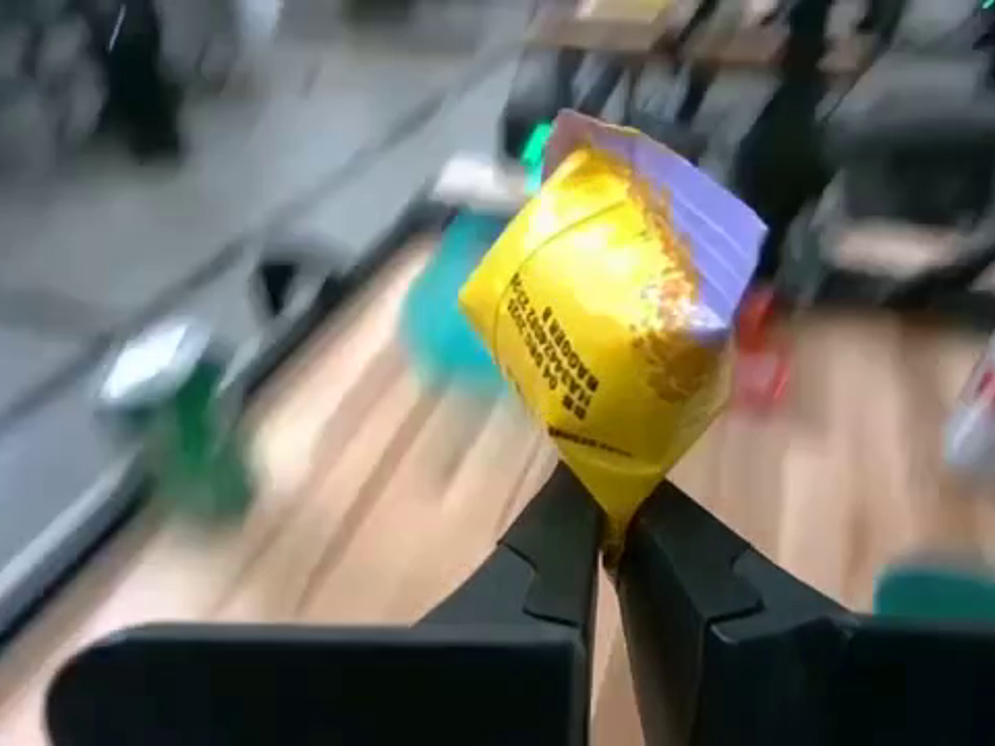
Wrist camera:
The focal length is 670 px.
depth at the yellow candy packet (cm) ... 8.5
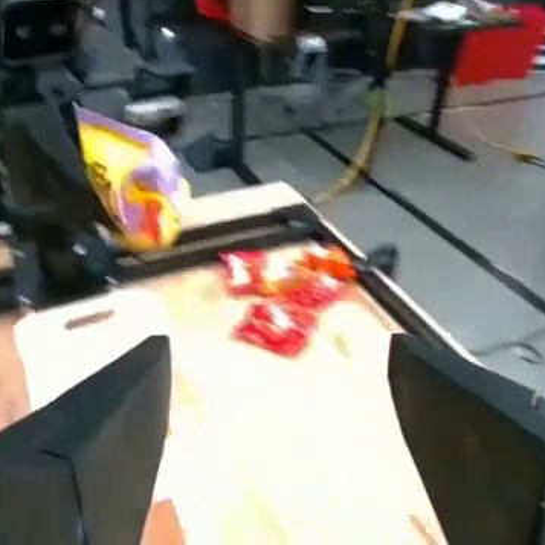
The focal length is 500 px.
depth at the red packet located at (277, 325) (cm) ... 57.5
